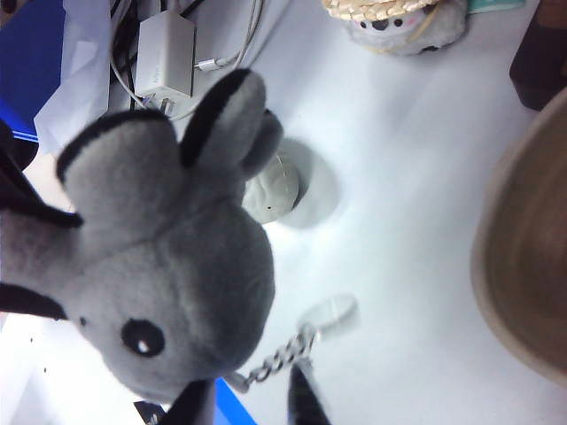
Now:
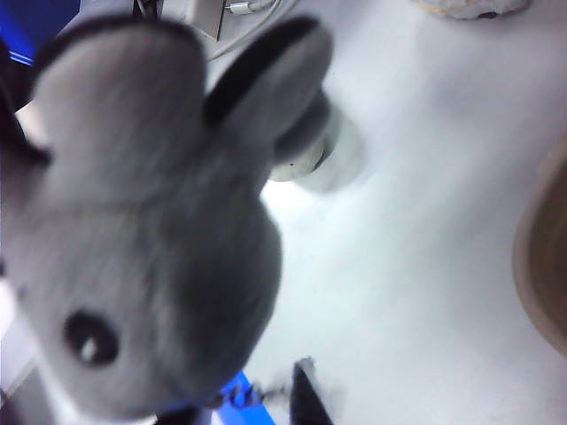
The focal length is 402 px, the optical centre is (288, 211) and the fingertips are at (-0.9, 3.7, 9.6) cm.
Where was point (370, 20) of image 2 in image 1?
[325, 66]
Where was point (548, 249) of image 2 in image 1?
[508, 260]
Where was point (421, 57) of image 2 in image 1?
[375, 93]
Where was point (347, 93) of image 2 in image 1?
[315, 134]
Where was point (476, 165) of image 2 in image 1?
[439, 183]
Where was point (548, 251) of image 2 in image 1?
[509, 261]
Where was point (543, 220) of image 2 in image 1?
[496, 234]
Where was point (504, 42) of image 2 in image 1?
[448, 71]
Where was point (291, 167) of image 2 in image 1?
[269, 210]
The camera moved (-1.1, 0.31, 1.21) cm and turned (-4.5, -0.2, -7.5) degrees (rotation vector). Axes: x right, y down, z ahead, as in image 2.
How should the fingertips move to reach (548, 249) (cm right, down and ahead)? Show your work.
Same point in image 1: (508, 260)
Lens distortion: small
Corrected for the turn = (508, 260) rotated by (4.5, 0.2, 7.5) degrees = (502, 256)
Shift in x = 502 - 548 = -46 px
Pixels from centre = 502 - 288 = 214 px
Depth = (focal length * move right - pixels from centre * move ahead) / shift = (402 * (-1.1) - 214 * 1.21) / (-46) = (-442.2 - 258.94) / (-46) = -701.14 / (-46) = 15.2 cm
Right of the camera = (x - centre x) * depth / focal length = (548 - 288) * 15.2 / 402 = 9.8 cm
Down from the camera = (y - centre y) * depth / focal length = (249 - 211) * 15.2 / 402 = 1.4 cm
Offset = (right, down, depth) - fingertips = (9.8, 1.4, 15.2) - (-0.9, 3.7, 9.6) = (10.7, -2.3, 5.6) cm
Is that point where the fingertips would close? no
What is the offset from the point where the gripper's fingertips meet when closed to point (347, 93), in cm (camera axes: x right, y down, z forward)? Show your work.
Same point in image 1: (315, 134)
Lens distortion: small
Corrected for the turn = (315, 134) rotated by (4.5, 0.2, 7.5) degrees = (329, 105)
Shift in x = 329 - 347 = -18 px
Pixels from centre = 329 - 288 = 41 px
Depth = (focal length * move right - pixels from centre * move ahead) / shift = (402 * (-1.1) - 41 * 1.21) / (-18) = (-442.2 - 49.61) / (-18) = -491.81 / (-18) = 27.3 cm
Right of the camera = (x - centre x) * depth / focal length = (347 - 288) * 27.3 / 402 = 4.0 cm
Down from the camera = (y - centre y) * depth / focal length = (93 - 211) * 27.3 / 402 = -8.0 cm
Offset = (right, down, depth) - fingertips = (4.0, -8.0, 27.3) - (-0.9, 3.7, 9.6) = (4.9, -11.7, 17.7) cm
Is that point where the fingertips would close? no
